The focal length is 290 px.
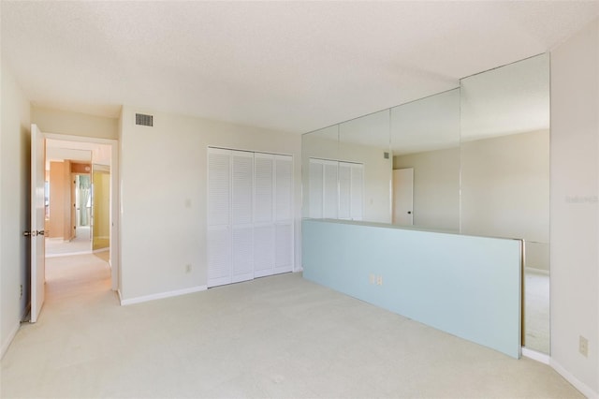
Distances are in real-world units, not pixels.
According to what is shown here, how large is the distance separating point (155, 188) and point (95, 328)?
5.86 feet

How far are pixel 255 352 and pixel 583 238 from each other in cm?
270

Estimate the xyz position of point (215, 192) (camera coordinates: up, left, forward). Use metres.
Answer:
(0.11, 1.31, 4.52)

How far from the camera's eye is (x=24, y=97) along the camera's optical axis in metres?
3.30

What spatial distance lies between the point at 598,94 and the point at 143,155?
4.57 m

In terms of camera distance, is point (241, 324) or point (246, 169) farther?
point (246, 169)

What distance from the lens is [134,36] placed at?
2.12 metres

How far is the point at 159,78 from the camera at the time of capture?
2885 mm

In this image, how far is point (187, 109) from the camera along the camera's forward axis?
3.92 m

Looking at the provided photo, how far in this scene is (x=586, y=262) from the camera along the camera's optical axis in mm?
2045

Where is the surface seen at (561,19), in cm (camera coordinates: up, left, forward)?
(121, -175, 193)

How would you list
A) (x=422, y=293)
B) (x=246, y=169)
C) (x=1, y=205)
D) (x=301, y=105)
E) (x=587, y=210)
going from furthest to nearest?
(x=246, y=169) > (x=301, y=105) > (x=422, y=293) > (x=1, y=205) > (x=587, y=210)

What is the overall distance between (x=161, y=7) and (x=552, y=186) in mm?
3189

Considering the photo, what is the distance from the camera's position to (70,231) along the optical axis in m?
9.12

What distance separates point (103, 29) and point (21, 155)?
2.23m

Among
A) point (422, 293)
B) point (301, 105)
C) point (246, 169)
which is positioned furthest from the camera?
point (246, 169)

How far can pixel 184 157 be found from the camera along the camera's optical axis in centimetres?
423

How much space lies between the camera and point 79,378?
2189 millimetres

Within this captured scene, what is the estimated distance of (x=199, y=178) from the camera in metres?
4.37

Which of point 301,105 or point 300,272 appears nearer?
point 301,105

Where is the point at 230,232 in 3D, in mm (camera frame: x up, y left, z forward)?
(-539, 1116, 4676)

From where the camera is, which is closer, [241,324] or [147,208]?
[241,324]

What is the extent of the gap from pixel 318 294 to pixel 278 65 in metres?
3.03
